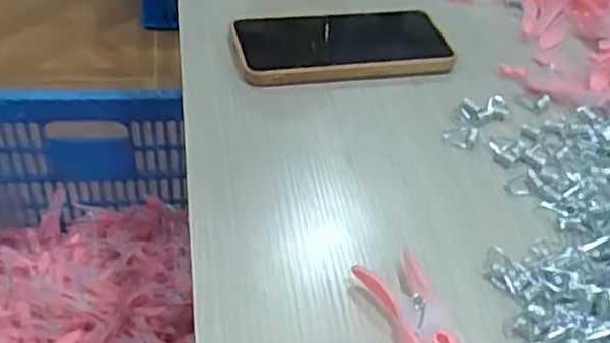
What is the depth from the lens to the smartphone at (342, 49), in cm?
52.4
